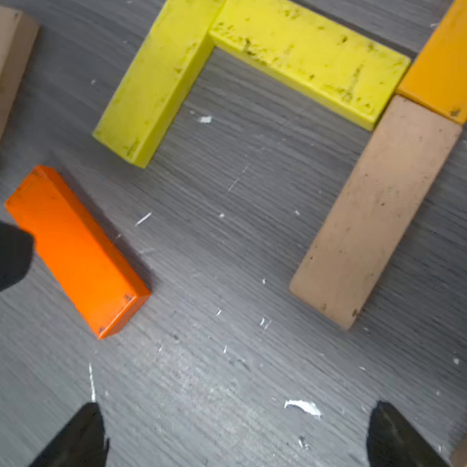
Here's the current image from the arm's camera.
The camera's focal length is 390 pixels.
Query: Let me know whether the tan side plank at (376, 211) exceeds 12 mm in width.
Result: yes
